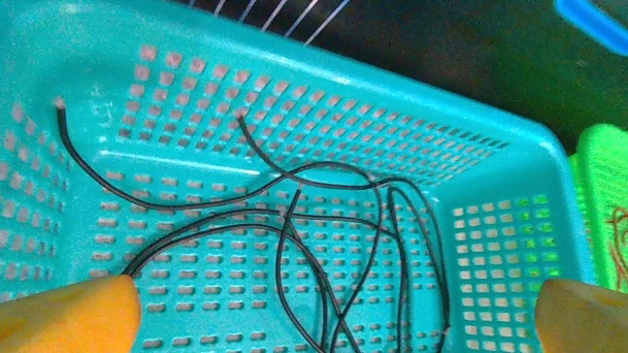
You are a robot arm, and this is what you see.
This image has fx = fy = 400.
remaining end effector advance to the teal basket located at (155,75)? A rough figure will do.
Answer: 0.11m
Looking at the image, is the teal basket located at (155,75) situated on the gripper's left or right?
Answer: left
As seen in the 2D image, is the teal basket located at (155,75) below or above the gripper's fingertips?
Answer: above
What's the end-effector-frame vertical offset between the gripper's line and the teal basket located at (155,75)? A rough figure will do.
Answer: up by 0.02m
